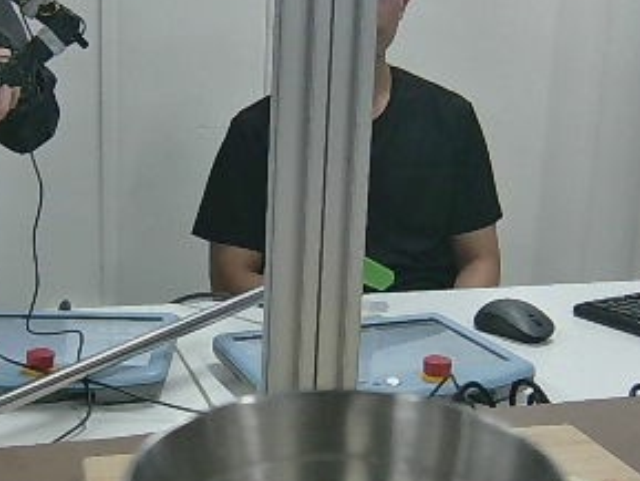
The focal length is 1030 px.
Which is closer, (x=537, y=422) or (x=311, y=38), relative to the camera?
(x=311, y=38)

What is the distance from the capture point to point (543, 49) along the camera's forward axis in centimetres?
292.9

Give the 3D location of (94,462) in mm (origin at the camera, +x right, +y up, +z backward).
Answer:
(-135, -132, -605)

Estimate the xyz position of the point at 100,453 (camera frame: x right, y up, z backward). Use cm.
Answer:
(-14.2, -13.8, -65.7)

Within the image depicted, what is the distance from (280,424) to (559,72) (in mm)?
2941

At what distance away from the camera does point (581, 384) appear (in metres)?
1.151

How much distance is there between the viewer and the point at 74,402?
100.6 centimetres

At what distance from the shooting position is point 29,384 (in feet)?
3.140

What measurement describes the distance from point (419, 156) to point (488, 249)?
0.218 metres

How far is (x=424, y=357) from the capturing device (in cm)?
112.5

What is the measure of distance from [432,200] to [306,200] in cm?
114.9

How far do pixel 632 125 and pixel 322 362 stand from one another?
222.9 cm

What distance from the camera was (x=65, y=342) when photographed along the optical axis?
1.112 m

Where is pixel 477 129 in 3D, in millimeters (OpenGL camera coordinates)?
(275, 194, -1842)

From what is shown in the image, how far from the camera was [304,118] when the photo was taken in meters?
0.652

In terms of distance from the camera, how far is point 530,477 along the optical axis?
0.125 meters

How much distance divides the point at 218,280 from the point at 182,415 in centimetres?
76.2

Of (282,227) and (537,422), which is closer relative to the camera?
(282,227)

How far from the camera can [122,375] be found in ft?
3.363
